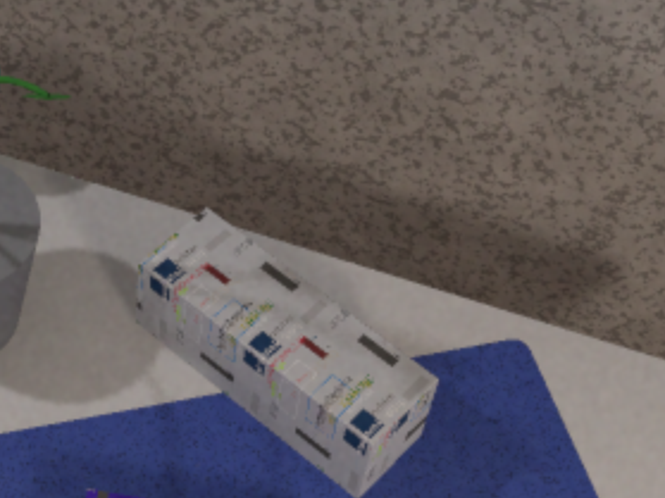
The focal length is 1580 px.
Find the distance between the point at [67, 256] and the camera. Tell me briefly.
Around 1.180 metres.

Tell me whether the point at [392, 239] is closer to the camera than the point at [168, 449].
no

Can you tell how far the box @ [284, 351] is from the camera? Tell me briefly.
1.062 metres or so.

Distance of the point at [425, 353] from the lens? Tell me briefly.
Approximately 1.167 metres.

